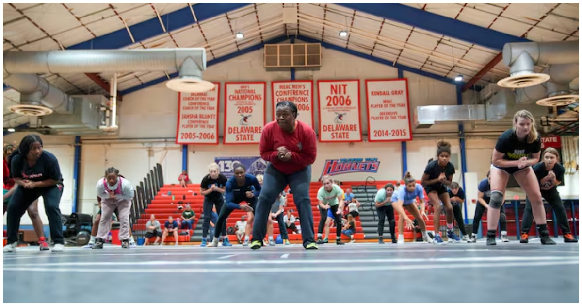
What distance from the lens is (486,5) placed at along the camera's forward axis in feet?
44.7

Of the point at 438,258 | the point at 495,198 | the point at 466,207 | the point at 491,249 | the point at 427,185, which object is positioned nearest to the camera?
the point at 438,258

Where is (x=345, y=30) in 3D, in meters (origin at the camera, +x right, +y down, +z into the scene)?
(2.29, -5.15, 19.48)

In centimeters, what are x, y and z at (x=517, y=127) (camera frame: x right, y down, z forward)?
(222, -25, 455)

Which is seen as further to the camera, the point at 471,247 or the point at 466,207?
the point at 466,207

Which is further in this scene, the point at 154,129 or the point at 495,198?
the point at 154,129

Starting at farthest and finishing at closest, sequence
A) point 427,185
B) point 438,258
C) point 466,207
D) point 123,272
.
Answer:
point 466,207, point 427,185, point 438,258, point 123,272

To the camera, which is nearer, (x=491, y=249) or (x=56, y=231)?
(x=491, y=249)

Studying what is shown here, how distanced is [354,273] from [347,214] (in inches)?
549

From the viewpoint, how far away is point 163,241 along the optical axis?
1437 centimetres

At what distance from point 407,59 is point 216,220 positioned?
49.0ft

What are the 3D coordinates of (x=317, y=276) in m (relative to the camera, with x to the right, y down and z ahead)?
(0.10, 0.46, 1.73)

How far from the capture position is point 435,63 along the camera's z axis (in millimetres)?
20328

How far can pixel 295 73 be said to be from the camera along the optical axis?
72.3 ft

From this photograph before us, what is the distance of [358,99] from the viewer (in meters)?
20.7

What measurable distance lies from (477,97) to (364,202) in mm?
7643

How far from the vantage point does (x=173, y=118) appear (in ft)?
72.3

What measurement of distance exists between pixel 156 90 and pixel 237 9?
320 inches

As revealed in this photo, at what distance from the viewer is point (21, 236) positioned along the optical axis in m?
13.5

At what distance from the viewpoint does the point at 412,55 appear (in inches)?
792

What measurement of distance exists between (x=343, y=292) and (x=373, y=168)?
20.4 meters

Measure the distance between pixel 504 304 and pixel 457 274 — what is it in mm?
559

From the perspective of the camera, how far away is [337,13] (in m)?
18.2
